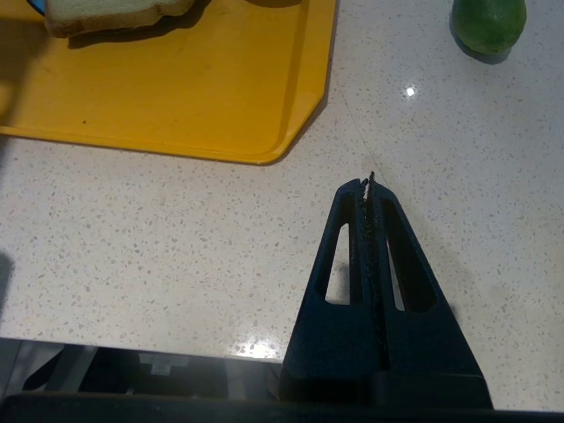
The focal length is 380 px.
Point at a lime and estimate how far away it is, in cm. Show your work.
Pixel: (488, 19)
Edge pixels: (453, 27), (523, 27)
Apparent span = 523 - 453 = 70 px
True span ≈ 6.4 cm
Distance from the camera = focal length × true span / apparent span = 380 × 6.4 / 70 = 34.7 cm
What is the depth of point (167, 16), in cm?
38.9
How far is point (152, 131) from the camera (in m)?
0.35
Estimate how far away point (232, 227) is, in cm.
33.0
